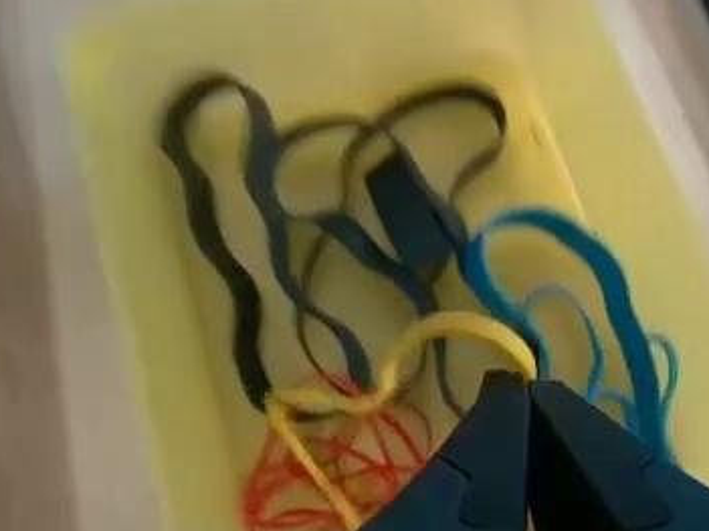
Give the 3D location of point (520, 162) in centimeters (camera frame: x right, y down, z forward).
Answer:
(7.2, -4.5, 27.9)

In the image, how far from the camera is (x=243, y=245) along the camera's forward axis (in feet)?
0.914

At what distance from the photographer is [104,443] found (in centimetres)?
25.8

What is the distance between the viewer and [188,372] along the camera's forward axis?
264 millimetres

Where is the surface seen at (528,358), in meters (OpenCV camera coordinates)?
(0.065, 0.035, 0.237)

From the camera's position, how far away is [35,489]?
0.254 meters

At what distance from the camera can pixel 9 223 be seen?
0.288 meters

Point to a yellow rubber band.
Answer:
(455, 324)

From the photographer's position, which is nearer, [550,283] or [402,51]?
[550,283]

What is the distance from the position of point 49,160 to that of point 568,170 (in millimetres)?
217

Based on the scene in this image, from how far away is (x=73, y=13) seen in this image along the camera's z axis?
319 millimetres

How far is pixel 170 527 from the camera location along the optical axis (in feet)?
0.809

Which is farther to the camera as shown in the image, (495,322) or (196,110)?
(196,110)

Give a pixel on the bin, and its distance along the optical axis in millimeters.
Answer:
[661,303], 253 millimeters

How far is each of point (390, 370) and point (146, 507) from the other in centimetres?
10.0

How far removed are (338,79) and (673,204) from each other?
6.17 inches

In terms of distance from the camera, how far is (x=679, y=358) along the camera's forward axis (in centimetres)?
24.4

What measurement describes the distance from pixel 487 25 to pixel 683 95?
9.6 cm

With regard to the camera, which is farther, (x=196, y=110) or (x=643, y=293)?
(x=196, y=110)
